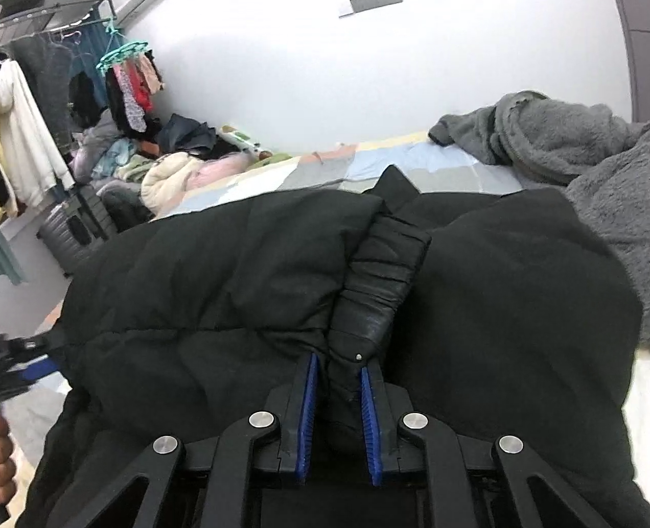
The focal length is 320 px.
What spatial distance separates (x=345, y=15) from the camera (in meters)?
1.216

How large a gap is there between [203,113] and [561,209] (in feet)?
6.820

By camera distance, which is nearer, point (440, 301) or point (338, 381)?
point (338, 381)

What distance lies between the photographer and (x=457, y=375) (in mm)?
113

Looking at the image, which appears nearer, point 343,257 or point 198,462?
point 198,462

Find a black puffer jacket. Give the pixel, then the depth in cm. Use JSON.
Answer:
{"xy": [515, 296], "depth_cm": 11.9}

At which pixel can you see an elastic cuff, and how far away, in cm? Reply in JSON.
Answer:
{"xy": [382, 276], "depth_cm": 11.4}

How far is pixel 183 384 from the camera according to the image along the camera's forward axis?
143mm

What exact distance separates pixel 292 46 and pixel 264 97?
35.0cm

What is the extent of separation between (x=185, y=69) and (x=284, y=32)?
711 mm

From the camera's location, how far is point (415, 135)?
0.697 metres

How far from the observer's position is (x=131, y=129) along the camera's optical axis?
1485 millimetres

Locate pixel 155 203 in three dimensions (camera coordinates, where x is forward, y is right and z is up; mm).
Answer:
(1594, -974, 357)

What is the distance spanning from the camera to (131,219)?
1571 mm

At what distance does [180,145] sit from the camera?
5.324ft

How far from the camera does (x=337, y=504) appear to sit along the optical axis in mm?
127

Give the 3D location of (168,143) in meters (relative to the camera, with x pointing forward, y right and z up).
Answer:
(1.602, -0.931, 0.723)

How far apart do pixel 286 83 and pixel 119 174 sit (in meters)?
1.140
